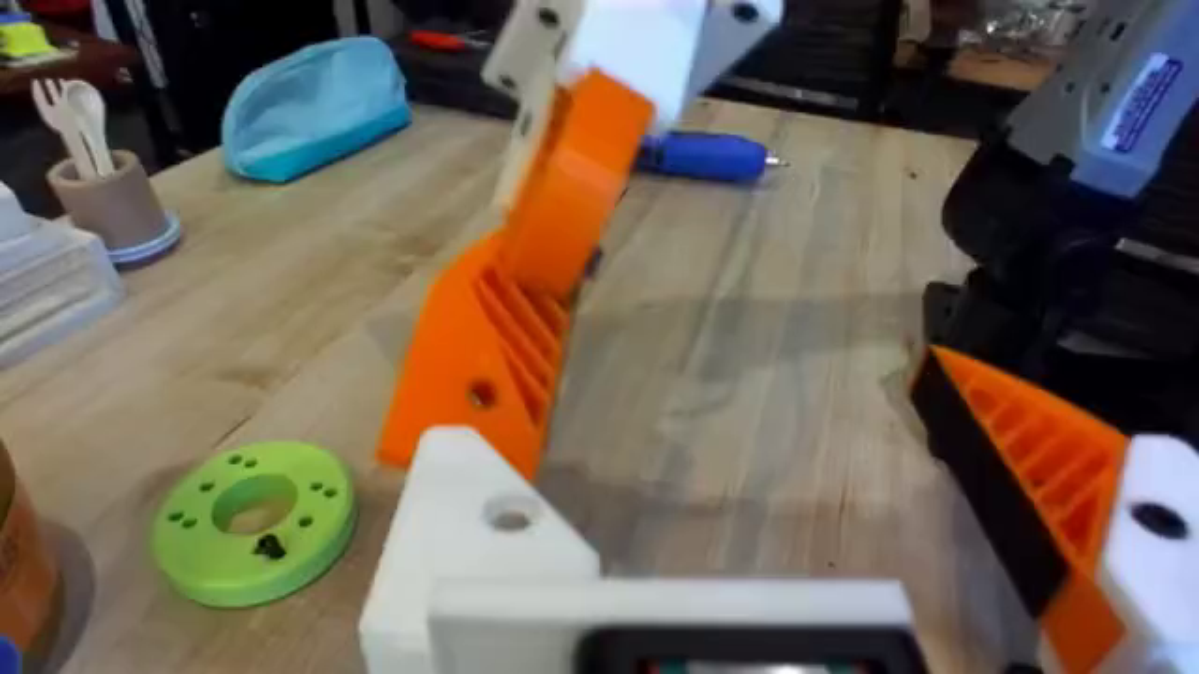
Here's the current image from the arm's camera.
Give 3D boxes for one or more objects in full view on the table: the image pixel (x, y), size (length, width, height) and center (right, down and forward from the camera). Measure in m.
1. green plastic ring: [193, 545]; [0.086, 0.084, 0.023]; [-0.163, 0.090, 0.326] m

